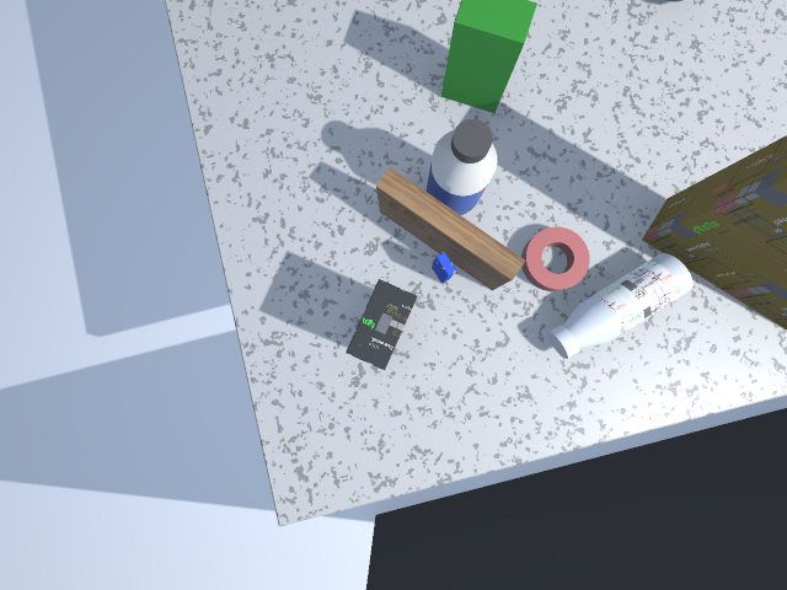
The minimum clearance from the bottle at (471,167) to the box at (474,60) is 0.07 meters.
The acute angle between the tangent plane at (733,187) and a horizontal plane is 90 deg.
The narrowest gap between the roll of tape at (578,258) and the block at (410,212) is 0.02 meters.
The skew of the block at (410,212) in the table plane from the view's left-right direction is 36 deg.
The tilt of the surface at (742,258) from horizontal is 90 deg.
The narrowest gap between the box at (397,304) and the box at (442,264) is 0.04 meters.
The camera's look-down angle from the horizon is 84 deg.
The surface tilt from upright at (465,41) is 0 deg.
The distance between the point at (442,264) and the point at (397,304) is 0.07 meters.
